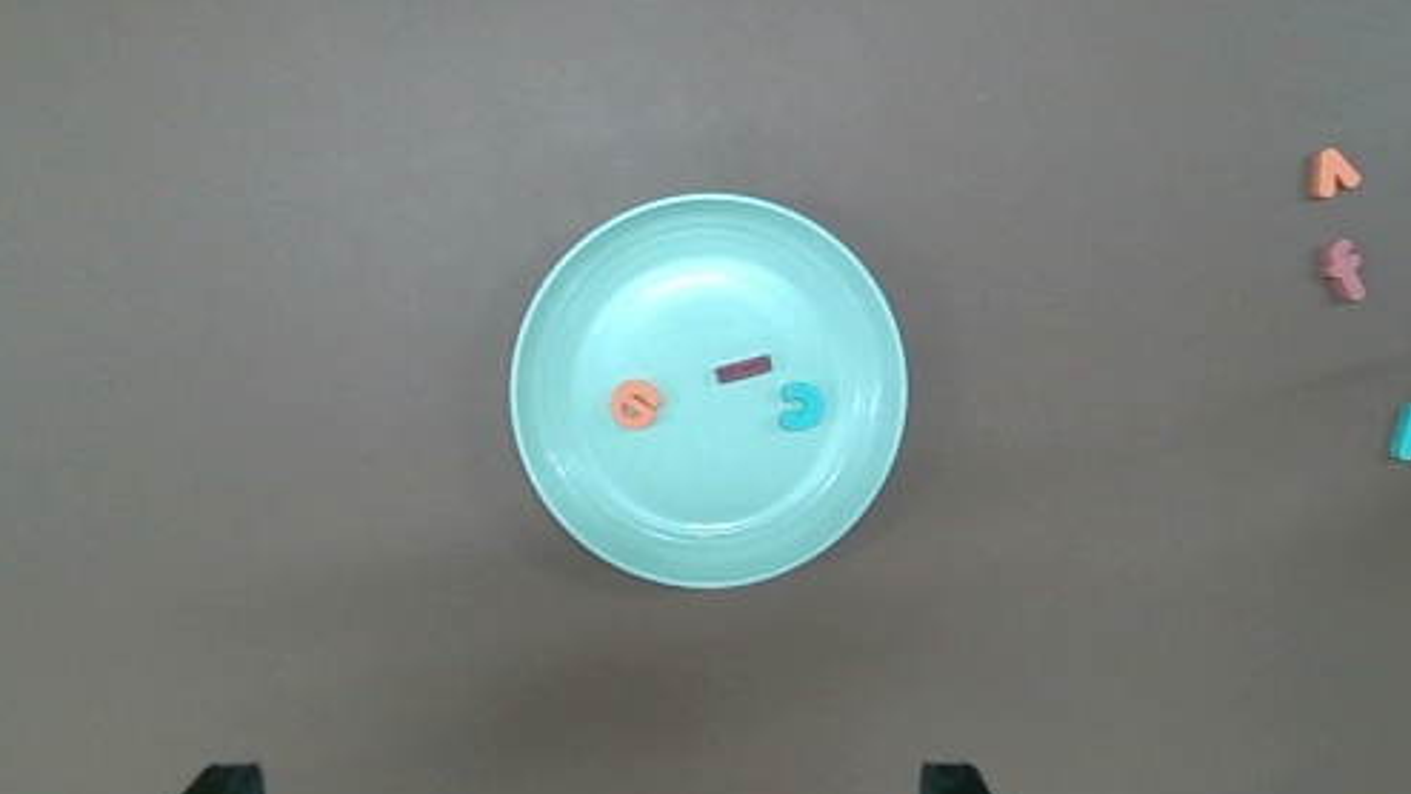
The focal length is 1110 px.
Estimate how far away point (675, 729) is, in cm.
58.9
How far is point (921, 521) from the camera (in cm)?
58.7
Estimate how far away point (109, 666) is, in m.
0.57
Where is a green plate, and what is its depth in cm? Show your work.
Location: (709, 538)
Edge pixels: (509, 391), (906, 391)
Size in pixels = 906 - 509 = 397 px
Real size ≈ 19.8 cm
Depth = focal length · real size / size in pixels = 1110 · 19.8 / 397 = 55.4 cm
